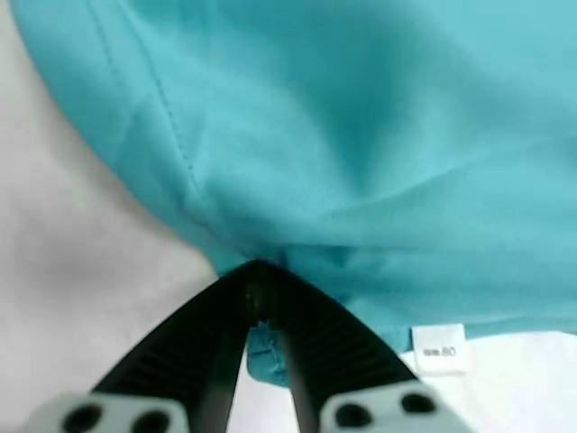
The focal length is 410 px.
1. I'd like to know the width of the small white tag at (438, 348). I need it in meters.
~0.017 m
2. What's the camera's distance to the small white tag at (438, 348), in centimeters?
~13.7 cm
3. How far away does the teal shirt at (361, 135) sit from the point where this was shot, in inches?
~4.7 in
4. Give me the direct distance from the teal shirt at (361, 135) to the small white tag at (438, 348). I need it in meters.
~0.076 m
